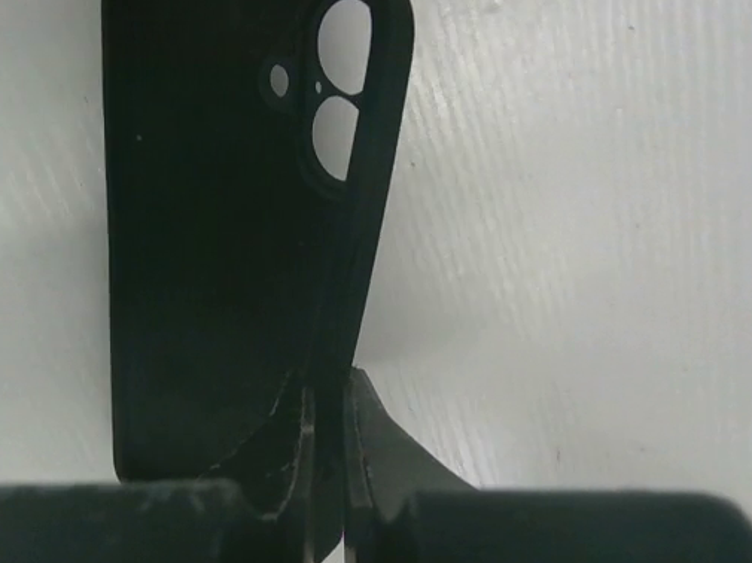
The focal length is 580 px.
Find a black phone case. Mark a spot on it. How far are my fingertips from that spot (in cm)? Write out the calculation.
Where the fingertips would meet: pixel (332, 381), depth ≈ 14.9 cm
Black phone case: pixel (241, 249), depth ≈ 15.4 cm
Ahead = object depth − fingertip depth = 15.4 − 14.9 = 0.5 cm
Right of the fingertips ≈ -2.4 cm
Down from the fingertips ≈ -3.4 cm
Straight-line distance = √(ahead² + right² + down²) = √(0.5² + (-2.4)² + (-3.4)²) = 4.2 cm
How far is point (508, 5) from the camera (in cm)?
13.7
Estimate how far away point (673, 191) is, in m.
0.15
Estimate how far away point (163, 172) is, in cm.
14.7
